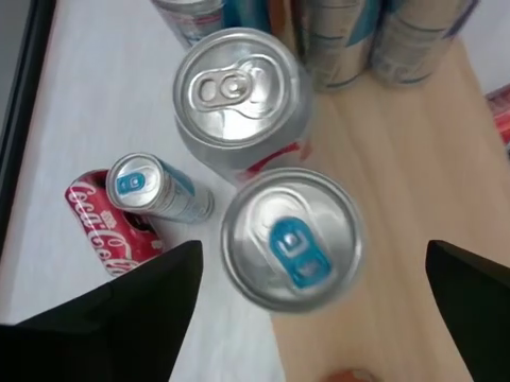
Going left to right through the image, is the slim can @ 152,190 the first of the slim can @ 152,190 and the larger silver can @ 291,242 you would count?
yes

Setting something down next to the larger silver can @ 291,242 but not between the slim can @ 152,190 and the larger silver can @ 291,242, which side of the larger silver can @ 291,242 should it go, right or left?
right

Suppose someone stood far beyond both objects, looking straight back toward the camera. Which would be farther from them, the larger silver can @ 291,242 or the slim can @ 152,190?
the larger silver can

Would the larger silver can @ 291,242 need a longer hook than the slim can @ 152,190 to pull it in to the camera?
no

